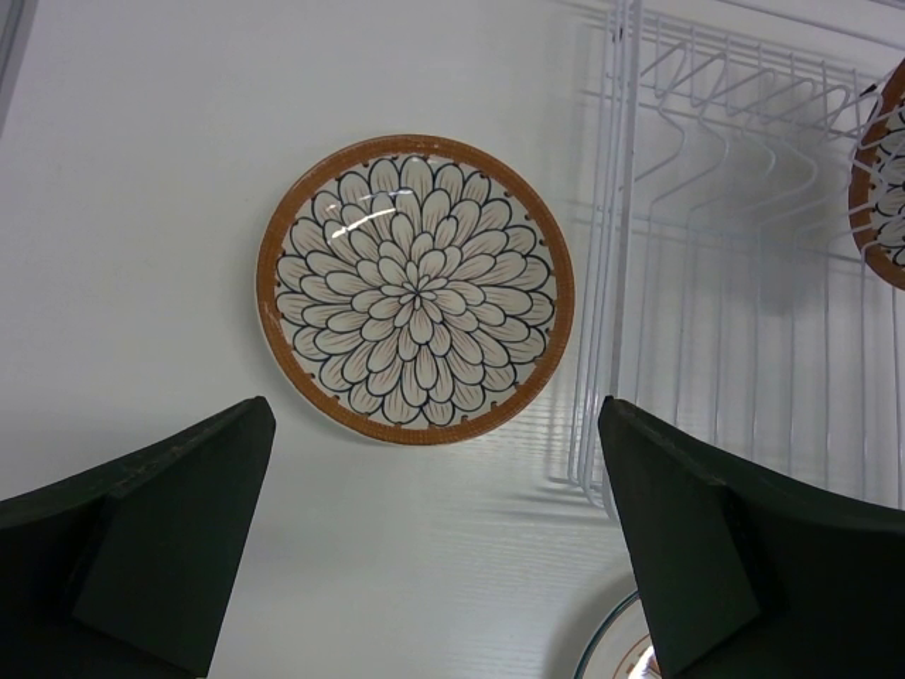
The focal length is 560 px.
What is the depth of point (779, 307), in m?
0.438
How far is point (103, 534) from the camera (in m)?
0.078
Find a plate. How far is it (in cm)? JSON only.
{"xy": [416, 289], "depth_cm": 38.1}
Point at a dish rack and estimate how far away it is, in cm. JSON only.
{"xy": [740, 318], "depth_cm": 43.0}
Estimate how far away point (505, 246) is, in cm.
39.1
